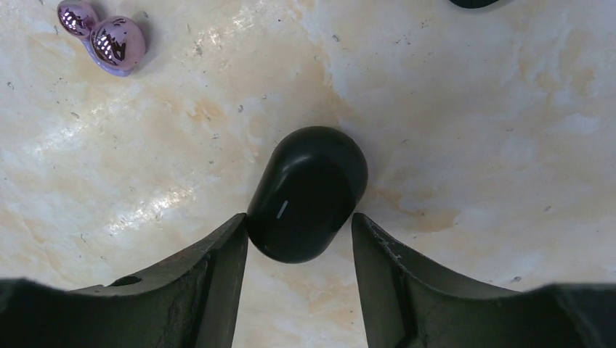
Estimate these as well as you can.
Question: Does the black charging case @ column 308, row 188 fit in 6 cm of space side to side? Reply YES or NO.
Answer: YES

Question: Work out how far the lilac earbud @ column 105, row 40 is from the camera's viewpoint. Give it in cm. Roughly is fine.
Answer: 11 cm

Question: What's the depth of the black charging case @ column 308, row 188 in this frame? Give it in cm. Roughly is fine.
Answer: 12 cm

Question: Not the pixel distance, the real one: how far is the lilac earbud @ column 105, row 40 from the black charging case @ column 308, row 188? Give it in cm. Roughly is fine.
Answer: 9 cm

